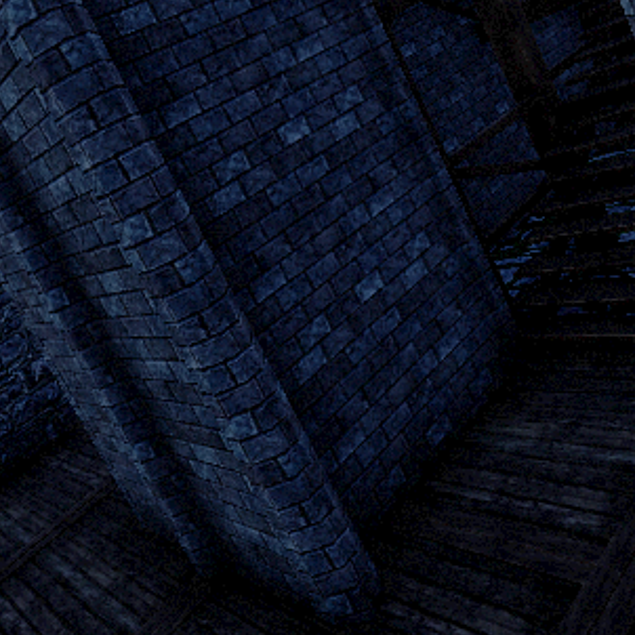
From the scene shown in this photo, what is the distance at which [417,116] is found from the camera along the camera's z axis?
21.4 feet

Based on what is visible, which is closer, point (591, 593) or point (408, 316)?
point (591, 593)

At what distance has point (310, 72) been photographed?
5.71m

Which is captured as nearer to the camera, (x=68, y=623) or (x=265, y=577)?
(x=265, y=577)

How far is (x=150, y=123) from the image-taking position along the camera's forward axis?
4654 millimetres

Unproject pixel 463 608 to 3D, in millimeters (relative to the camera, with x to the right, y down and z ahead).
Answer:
(896, 1878, 4903)

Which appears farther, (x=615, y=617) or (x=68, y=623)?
(x=68, y=623)

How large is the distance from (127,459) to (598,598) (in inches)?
159

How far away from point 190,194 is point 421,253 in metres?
2.52

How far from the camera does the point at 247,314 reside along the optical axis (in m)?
5.17

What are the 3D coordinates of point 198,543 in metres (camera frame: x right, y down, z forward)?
(-1.07, 1.95, 6.01)

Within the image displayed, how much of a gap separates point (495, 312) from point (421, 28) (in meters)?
4.97

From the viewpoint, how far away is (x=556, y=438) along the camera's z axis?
20.1 feet

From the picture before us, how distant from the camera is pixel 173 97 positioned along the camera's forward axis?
15.7ft

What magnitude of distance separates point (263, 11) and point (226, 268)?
2216 mm

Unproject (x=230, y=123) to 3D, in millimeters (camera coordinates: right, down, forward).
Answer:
(-690, -1533, 5129)

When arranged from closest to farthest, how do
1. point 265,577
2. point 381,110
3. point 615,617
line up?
point 615,617 < point 265,577 < point 381,110

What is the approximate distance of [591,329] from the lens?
6.81 meters

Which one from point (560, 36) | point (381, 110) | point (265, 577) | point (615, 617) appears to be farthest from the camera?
point (560, 36)

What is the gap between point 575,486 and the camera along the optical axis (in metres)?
5.53

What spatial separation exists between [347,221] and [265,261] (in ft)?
3.21

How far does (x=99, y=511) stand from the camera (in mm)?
8177

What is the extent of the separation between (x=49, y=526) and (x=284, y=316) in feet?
16.2
